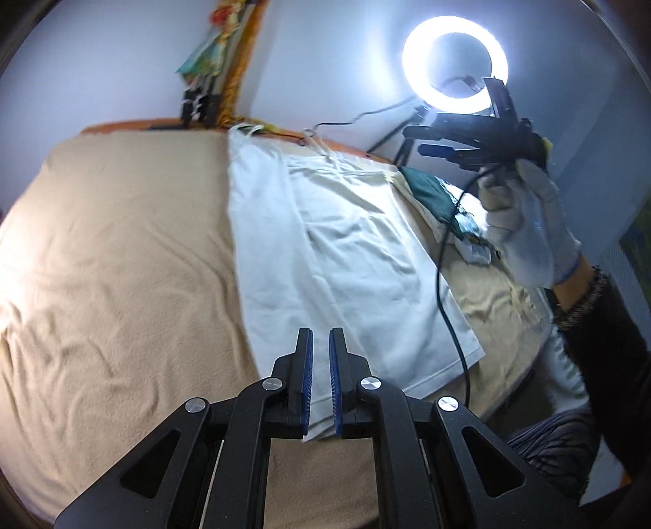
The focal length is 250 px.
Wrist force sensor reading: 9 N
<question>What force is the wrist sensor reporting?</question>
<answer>The wrist force sensor is reporting 9 N.</answer>
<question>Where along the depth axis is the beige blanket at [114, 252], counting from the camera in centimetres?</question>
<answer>17.4</answer>
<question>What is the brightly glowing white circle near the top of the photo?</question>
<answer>It is a ring light.</answer>
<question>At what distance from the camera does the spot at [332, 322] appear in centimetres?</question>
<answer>22.2</answer>
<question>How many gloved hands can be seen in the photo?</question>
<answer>Just one.</answer>
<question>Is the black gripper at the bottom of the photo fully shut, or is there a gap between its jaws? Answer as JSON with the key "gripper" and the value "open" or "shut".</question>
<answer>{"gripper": "open"}</answer>
